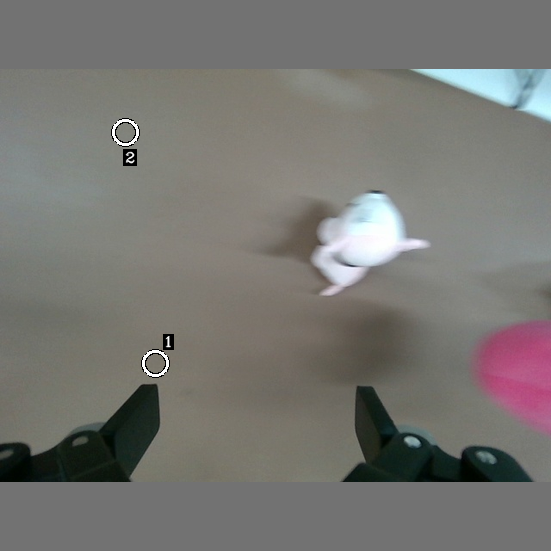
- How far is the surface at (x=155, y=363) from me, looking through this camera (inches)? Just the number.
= 23.1
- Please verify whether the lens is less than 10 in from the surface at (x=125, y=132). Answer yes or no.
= No
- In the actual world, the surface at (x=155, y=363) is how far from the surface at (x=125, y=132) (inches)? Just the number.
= 15.5
